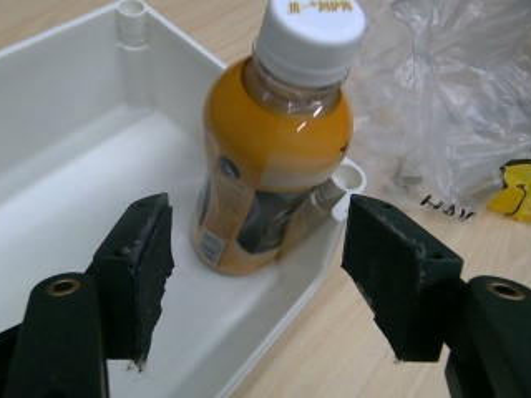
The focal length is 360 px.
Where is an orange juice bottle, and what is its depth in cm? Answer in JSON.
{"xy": [277, 115], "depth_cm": 11.9}
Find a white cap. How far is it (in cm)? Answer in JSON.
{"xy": [311, 30], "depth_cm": 9.8}
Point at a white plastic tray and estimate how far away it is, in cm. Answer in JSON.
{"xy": [20, 153], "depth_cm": 24.3}
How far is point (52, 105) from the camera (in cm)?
23.8
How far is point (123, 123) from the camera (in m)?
0.280
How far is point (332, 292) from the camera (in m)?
0.235
